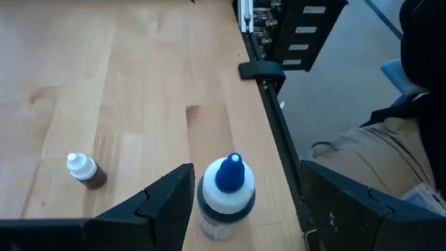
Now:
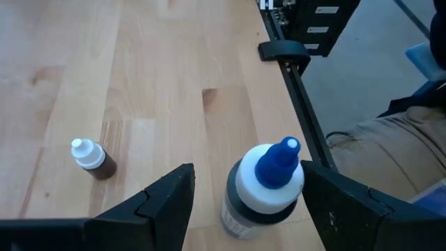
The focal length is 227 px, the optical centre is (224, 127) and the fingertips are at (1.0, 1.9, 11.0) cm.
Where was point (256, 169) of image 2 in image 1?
[215, 178]
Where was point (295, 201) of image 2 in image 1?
[250, 203]
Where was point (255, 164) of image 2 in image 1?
[214, 174]
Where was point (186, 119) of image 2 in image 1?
[170, 133]
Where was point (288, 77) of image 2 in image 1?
[265, 94]
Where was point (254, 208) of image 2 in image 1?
[217, 210]
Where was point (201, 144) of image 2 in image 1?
[183, 156]
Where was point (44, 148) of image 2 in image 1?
[41, 161]
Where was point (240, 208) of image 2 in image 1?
[208, 210]
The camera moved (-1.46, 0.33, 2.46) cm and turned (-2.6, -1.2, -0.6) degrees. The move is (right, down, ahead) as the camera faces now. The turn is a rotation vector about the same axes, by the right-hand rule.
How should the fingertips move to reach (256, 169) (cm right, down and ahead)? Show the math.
Same point in image 1: (215, 178)
Lens distortion: small
Corrected for the turn = (215, 178) rotated by (2.6, 1.2, 0.6) degrees = (219, 167)
Parallax in x = 219 - 256 = -37 px
Pixels from centre = 219 - 224 = -5 px
Depth = (focal length * move right - pixels from centre * move ahead) / parallax = (227 * (-1.46) - (-5) * 2.46) / (-37) = (-331.42 - (-12.3)) / (-37) = -319.12 / (-37) = 8.6 cm
Right of the camera = (x - centre x) * depth / focal length = (256 - 224) * 8.6 / 227 = 1.2 cm
Down from the camera = (y - centre y) * depth / focal length = (169 - 127) * 8.6 / 227 = 1.6 cm
From the fingertips = (right, down, depth) - fingertips = (1.2, 1.6, 8.6) - (1.0, 1.9, 11.0) = (0.2, -0.3, -2.4) cm
Between the fingers? maybe
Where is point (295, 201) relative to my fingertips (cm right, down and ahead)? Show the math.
Same point in image 1: (250, 203)
Lens distortion: small
Corrected for the turn = (250, 203) rotated by (2.6, 1.2, 0.6) degrees = (254, 192)
Parallax in x = 254 - 295 = -41 px
Pixels from centre = 254 - 224 = 30 px
Depth = (focal length * move right - pixels from centre * move ahead) / parallax = (227 * (-1.46) - 30 * 2.46) / (-41) = (-331.42 - 73.8) / (-41) = -405.22 / (-41) = 9.9 cm
Right of the camera = (x - centre x) * depth / focal length = (295 - 224) * 9.9 / 227 = 3.1 cm
Down from the camera = (y - centre y) * depth / focal length = (201 - 127) * 9.9 / 227 = 3.2 cm
From the fingertips = (right, down, depth) - fingertips = (3.1, 3.2, 9.9) - (1.0, 1.9, 11.0) = (2.1, 1.3, -1.1) cm
Between the fingers? maybe
